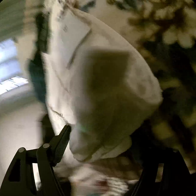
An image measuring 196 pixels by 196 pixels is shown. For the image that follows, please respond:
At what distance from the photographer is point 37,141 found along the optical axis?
1561 mm

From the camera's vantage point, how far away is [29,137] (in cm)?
152.8

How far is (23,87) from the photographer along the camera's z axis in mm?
1948

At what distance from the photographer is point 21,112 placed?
1955 millimetres

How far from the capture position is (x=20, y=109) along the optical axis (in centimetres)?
190.6

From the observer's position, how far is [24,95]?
1.957 metres

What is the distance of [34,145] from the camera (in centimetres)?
145.7

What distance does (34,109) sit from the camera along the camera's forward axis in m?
2.171
